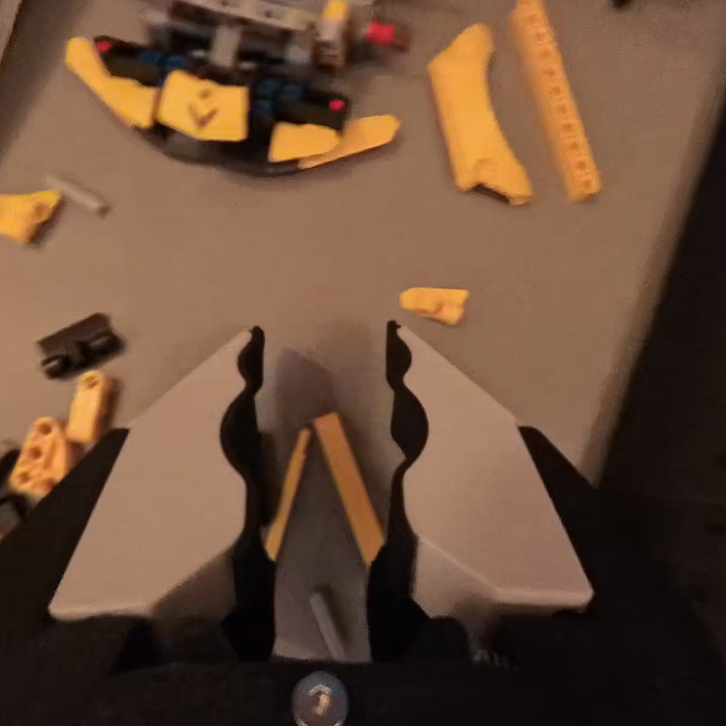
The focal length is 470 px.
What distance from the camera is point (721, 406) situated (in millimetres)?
164

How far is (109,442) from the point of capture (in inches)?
3.37

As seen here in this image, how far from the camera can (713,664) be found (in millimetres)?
59

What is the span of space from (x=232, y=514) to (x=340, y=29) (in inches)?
6.50

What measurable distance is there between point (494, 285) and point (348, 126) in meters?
0.081

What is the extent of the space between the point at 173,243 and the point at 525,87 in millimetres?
153

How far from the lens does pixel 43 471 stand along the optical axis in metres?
0.144

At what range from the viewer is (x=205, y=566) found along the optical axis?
6.5cm

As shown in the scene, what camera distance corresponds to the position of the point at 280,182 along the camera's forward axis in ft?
0.587

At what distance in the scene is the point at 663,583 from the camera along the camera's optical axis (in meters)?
0.068

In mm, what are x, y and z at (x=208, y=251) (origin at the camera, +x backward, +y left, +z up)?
(-171, 58, 41)

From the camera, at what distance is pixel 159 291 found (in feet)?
0.546

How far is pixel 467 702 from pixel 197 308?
0.487 feet

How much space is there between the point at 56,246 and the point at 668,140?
24.2 centimetres

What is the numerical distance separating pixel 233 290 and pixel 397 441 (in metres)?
0.091

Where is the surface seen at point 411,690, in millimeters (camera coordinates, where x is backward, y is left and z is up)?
(-50, -5, -35)

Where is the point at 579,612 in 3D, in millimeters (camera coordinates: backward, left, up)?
(-64, -28, -33)

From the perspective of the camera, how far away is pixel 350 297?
175 mm
